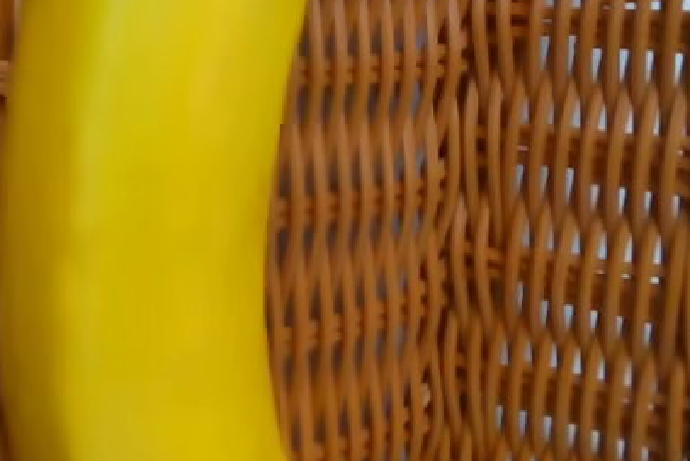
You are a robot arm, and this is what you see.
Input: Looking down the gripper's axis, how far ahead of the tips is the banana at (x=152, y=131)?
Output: 2.1 centimeters
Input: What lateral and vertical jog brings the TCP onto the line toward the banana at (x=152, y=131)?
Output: 2.1 centimeters left, 2.1 centimeters up
